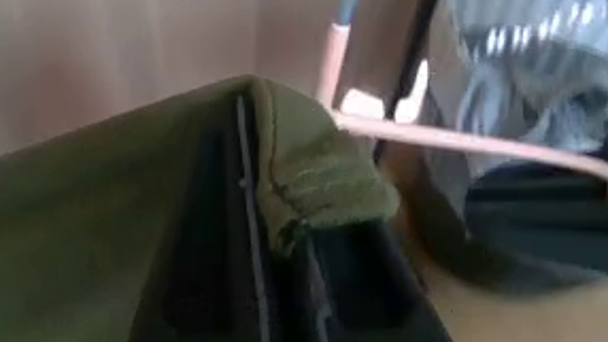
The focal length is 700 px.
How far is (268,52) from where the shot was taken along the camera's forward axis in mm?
999

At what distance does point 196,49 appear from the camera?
911 mm

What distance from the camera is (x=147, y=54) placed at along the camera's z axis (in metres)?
0.872

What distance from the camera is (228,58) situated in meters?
0.963

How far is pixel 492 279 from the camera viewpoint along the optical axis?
4.048ft

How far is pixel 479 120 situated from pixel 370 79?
0.378 metres

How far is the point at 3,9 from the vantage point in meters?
0.696

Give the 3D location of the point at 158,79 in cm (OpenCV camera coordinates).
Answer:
(-20.2, -12.6, 92.3)

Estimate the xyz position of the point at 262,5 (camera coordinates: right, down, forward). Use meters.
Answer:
(-0.058, -0.220, 0.905)

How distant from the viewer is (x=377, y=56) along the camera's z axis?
3.753ft

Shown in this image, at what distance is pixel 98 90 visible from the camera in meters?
0.881

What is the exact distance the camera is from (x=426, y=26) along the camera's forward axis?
3.526ft

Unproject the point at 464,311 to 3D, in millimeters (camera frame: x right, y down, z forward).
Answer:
(269, 241, 1244)
